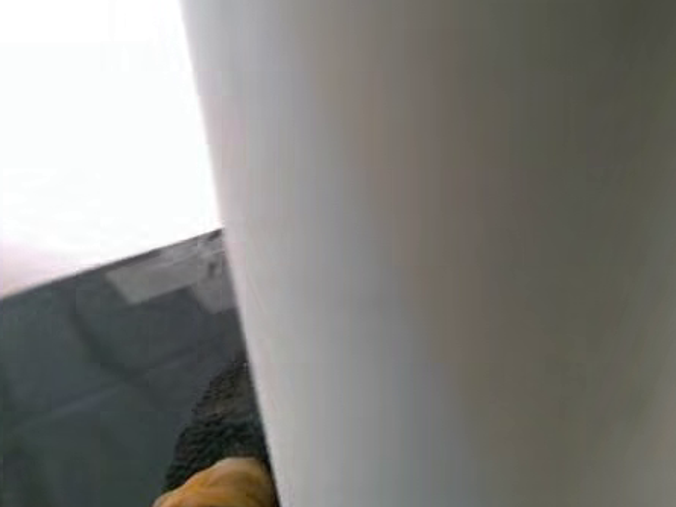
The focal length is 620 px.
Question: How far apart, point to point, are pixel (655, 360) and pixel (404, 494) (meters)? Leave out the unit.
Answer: 0.026

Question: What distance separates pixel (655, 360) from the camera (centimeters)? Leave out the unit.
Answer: 4.7

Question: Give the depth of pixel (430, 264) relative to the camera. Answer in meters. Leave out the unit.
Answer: 0.046

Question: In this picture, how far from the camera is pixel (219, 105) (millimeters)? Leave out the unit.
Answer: 51

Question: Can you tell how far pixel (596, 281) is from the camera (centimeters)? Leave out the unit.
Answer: 4.4

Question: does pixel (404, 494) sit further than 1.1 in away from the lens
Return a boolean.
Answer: true

